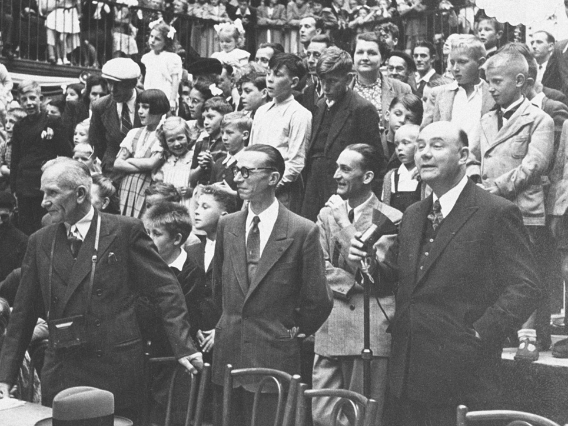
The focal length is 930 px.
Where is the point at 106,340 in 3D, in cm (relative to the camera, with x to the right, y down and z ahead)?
(-80, 58, 418)

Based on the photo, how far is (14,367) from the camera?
161 inches

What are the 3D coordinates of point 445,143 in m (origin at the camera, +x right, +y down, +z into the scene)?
(0.70, -0.30, 4.06)

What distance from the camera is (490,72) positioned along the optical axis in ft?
16.6

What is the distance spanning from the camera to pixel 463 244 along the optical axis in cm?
393

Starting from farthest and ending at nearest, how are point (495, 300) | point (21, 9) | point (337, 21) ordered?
point (21, 9) > point (337, 21) > point (495, 300)

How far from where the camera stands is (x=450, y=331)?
389cm

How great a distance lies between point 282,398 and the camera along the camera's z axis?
11.3ft

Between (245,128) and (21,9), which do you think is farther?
(21,9)

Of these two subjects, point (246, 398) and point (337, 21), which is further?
point (337, 21)

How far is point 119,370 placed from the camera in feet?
13.7

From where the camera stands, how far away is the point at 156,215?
5.36 meters

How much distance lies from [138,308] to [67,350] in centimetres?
92

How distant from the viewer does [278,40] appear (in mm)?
13503

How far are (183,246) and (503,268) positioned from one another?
7.97 feet

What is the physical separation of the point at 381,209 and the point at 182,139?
2670 mm

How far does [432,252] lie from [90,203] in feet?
5.15

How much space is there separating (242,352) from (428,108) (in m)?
2.59

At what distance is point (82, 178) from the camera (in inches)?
166

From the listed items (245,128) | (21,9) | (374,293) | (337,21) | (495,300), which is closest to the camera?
(495,300)

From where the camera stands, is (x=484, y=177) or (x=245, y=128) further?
(x=245, y=128)

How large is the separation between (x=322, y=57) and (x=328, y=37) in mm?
2089

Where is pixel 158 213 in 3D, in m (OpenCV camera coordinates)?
(-0.73, 0.01, 5.36)
